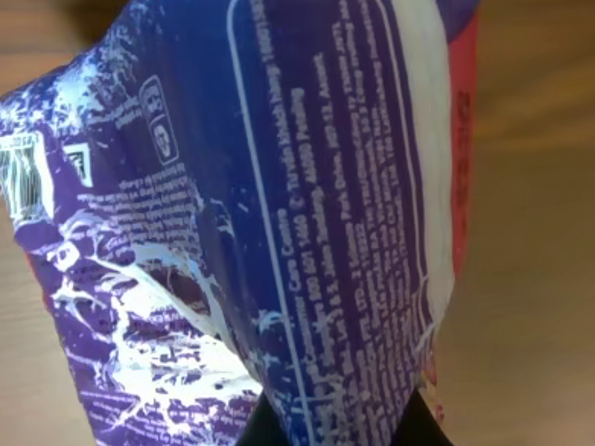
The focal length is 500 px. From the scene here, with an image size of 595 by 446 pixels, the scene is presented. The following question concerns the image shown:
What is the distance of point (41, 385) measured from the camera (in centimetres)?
23.3

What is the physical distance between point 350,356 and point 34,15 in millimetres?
172

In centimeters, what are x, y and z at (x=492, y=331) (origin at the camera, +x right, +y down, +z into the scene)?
(10.1, 5.6, 25.2)

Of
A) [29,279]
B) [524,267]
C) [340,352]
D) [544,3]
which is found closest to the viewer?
[340,352]

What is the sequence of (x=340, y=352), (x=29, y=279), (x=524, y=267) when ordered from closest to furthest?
(x=340, y=352), (x=29, y=279), (x=524, y=267)

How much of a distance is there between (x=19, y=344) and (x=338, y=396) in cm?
20.7

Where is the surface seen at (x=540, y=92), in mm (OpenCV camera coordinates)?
(105, -56, 203)

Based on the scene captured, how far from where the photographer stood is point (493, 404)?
0.272 metres

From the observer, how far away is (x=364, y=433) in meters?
0.065

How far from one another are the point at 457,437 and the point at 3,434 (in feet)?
0.761

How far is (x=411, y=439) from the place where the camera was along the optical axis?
0.063 m

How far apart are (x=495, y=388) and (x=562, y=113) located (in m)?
0.152

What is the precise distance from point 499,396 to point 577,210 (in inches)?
4.43

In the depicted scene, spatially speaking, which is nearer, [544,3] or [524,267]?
[544,3]

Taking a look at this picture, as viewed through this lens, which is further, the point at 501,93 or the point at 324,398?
the point at 501,93

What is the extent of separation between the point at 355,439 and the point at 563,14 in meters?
0.198

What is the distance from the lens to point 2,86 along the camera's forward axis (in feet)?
0.591

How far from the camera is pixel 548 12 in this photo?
0.624ft

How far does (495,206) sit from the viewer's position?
0.223m

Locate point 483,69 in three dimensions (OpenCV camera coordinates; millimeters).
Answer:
(77, -63, 197)

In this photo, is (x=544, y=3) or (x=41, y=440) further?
(x=41, y=440)

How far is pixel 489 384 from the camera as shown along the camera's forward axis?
0.266m

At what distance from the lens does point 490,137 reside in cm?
20.9
